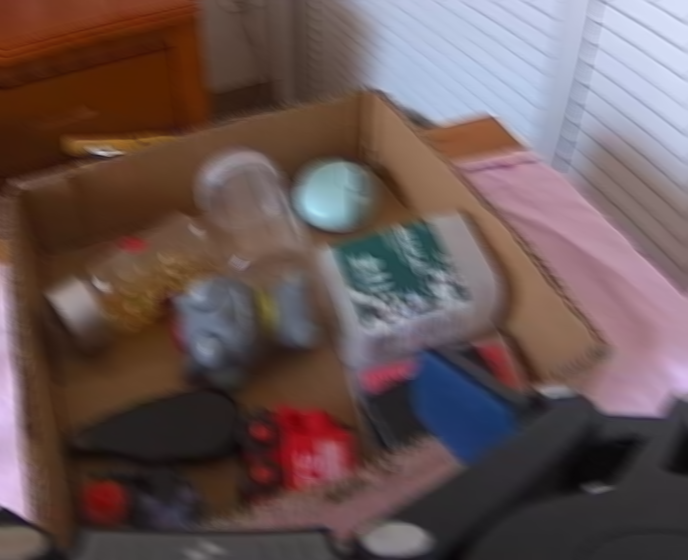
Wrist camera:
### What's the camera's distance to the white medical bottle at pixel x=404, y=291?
about 321 mm

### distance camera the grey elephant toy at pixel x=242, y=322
about 309 mm

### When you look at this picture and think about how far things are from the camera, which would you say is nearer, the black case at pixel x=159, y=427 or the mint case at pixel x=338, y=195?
the black case

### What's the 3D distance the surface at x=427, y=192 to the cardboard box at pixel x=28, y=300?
about 242 mm

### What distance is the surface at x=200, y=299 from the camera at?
about 311 mm

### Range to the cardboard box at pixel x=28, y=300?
about 314 mm

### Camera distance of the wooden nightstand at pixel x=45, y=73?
about 793 mm

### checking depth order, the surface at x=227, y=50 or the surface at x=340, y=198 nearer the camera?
the surface at x=340, y=198

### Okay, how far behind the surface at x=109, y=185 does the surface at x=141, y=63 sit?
about 482 mm

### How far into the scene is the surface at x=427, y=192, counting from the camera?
about 400 mm

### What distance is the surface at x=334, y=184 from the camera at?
about 413 mm

